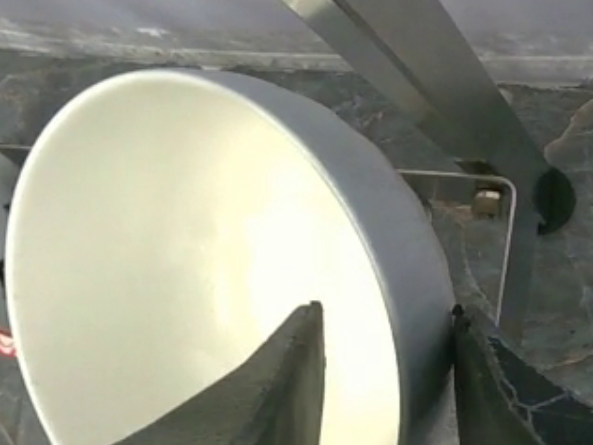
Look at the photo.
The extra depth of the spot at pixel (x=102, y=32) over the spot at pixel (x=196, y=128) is 5 inches.
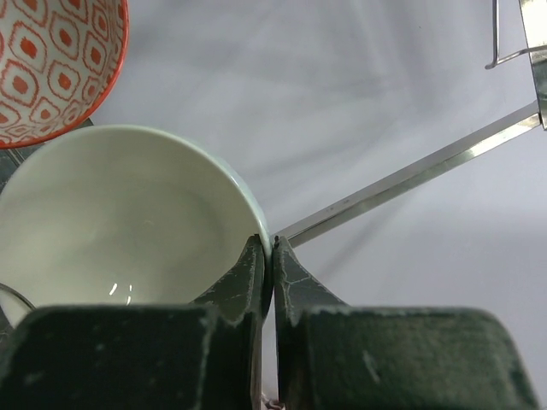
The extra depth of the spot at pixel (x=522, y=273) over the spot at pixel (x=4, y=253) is 10 inches.
